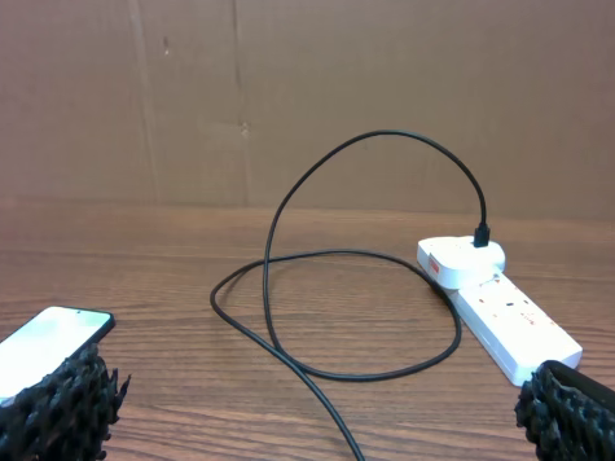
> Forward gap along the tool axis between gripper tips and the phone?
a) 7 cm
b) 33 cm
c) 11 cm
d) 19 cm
d
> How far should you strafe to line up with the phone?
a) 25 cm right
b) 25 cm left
b
